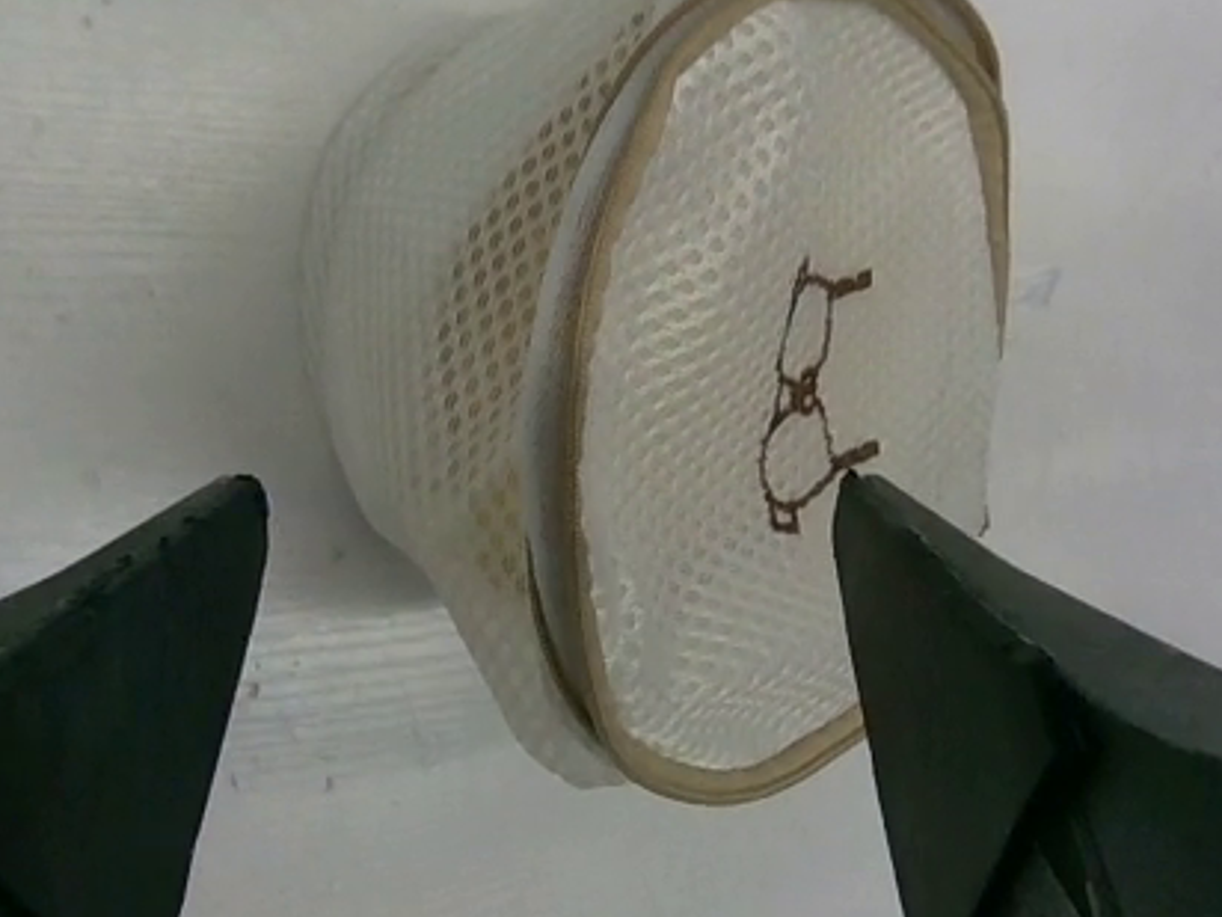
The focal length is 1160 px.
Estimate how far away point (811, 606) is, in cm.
23.2
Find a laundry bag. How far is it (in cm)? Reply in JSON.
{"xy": [686, 224], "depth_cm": 19.3}
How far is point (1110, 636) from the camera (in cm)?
9.4
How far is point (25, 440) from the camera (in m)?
0.247
